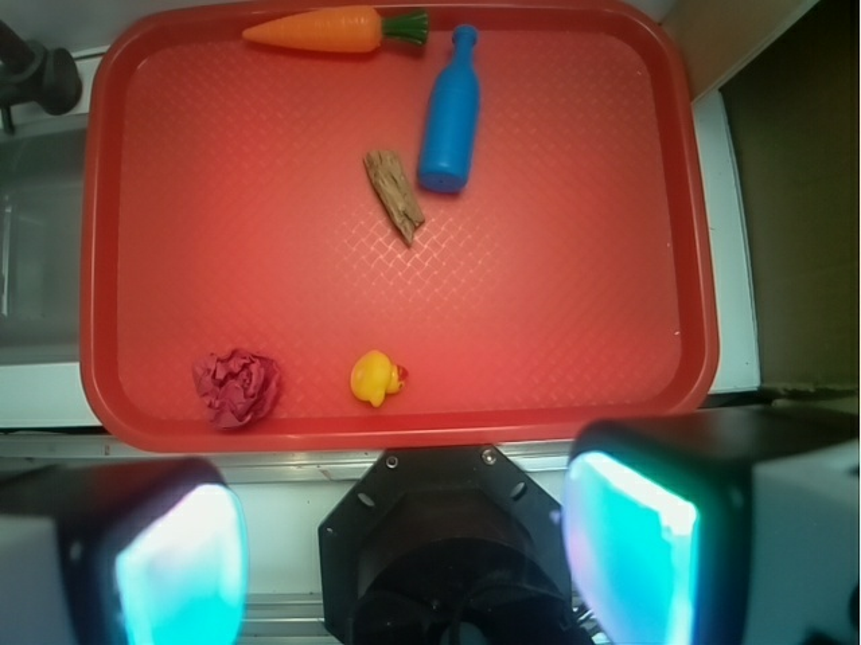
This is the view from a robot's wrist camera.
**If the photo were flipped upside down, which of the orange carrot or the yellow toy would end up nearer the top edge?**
the yellow toy

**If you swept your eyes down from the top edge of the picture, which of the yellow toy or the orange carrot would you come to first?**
the orange carrot

